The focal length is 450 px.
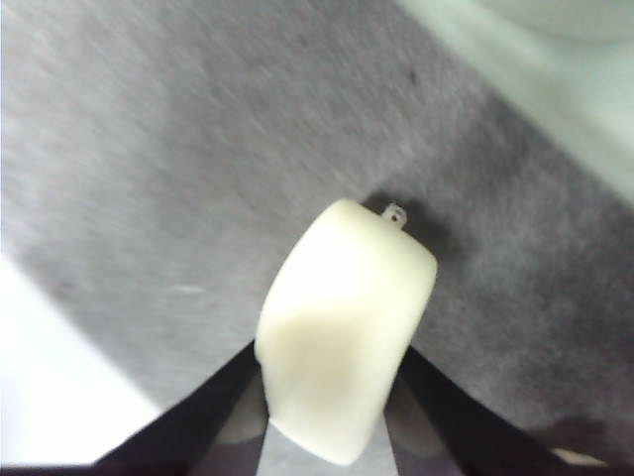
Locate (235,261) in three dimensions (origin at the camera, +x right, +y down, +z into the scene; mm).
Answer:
(-30, 8, 151)

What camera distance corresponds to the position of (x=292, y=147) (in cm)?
14.3

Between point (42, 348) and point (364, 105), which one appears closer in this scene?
point (364, 105)

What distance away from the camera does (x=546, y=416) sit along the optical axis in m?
0.136

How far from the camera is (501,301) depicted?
0.135 meters

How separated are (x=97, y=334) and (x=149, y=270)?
0.107 ft

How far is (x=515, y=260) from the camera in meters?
0.133

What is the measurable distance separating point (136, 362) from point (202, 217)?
0.059 meters

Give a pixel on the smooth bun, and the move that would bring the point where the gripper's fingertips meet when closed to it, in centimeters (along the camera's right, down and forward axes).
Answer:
(342,342), offset (0.3, -0.8, -3.1)

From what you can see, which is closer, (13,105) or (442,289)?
(442,289)

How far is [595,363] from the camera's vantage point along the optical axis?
13.2cm

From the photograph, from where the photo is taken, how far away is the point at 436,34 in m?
0.130

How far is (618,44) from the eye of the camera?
0.120 m

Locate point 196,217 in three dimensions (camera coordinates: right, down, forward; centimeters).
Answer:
(-4.4, -0.6, 15.2)

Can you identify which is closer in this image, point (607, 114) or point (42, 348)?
point (607, 114)

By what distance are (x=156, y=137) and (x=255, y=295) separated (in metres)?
0.063

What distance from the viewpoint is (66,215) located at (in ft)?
0.530
